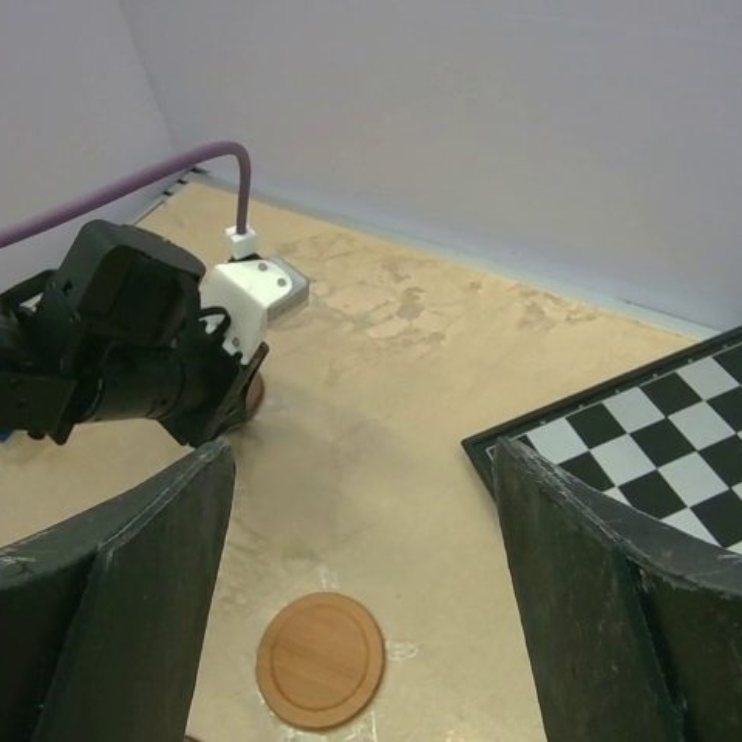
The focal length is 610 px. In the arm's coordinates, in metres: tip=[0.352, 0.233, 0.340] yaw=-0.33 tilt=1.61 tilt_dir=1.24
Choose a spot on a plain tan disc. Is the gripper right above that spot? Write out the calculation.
Plain tan disc: pixel (320, 653)
Going straight down, the gripper lands at: (435, 740)
Gap right in the picture ≈ -0.077 m
Gap up in the picture ≈ 0.054 m
Picture right, in the arm's axes = (cos(yaw), sin(yaw)) = (cos(-0.33), sin(-0.33)) = (0.946, -0.324)
Picture up, in the arm's axes = (-sin(yaw), cos(yaw)) = (0.324, 0.946)
Move = gap right · picture right + gap up · picture up = -0.077 · (0.946, -0.324) + 0.054 · (0.324, 0.946) = (-0.055, 0.076) m
Goal = tip + move = (0.352, 0.233) + (-0.055, 0.076) = (0.297, 0.309) m
Length of the move = √((-0.055)² + 0.076²) = 0.094 m
Lined up (within 0.02 m)? 0.094 ≥ 0.02, so no
